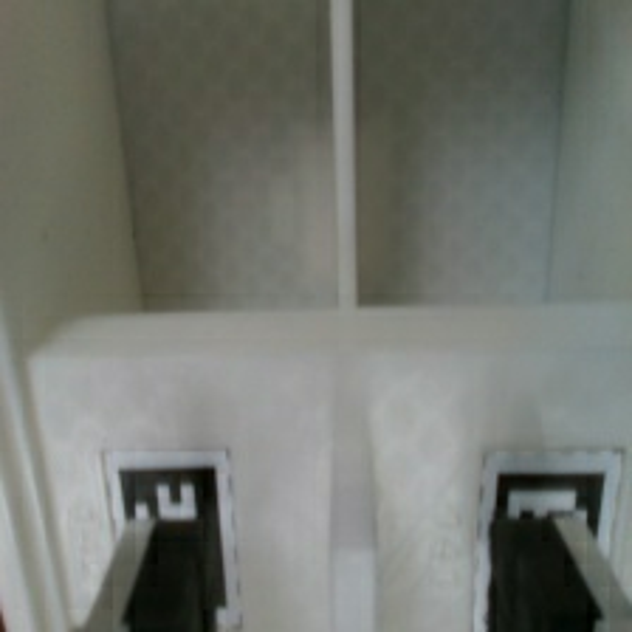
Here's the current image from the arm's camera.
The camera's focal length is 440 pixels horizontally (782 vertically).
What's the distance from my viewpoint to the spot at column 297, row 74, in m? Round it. 0.12 m
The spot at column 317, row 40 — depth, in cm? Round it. 12 cm
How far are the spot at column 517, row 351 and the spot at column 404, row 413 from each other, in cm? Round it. 2 cm
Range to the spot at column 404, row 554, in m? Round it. 0.09 m
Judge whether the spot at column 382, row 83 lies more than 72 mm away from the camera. Yes
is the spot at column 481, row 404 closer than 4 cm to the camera No
